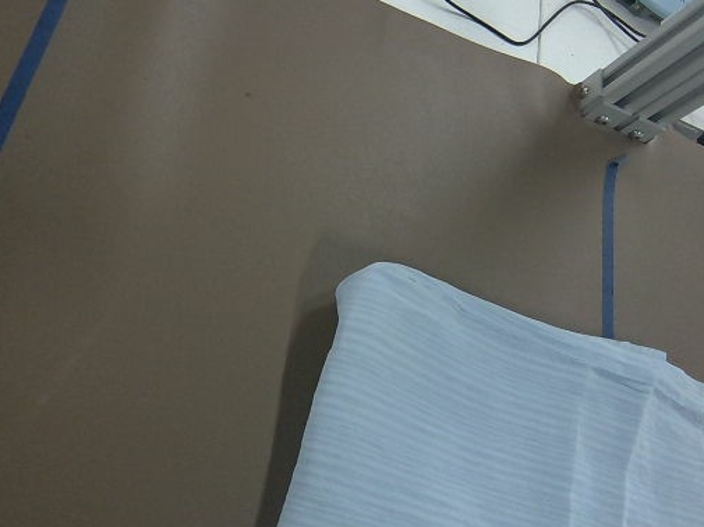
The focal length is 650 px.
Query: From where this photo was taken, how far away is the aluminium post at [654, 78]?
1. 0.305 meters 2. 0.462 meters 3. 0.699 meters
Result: 2.
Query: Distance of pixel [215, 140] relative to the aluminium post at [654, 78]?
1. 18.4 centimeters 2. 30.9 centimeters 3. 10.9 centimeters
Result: 2.
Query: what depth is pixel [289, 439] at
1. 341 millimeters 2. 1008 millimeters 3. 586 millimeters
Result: 1.
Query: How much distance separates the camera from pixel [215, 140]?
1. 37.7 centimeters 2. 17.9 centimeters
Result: 1.
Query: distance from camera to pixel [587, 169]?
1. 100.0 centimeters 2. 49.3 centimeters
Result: 2.
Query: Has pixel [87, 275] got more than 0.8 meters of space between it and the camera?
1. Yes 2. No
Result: 2.
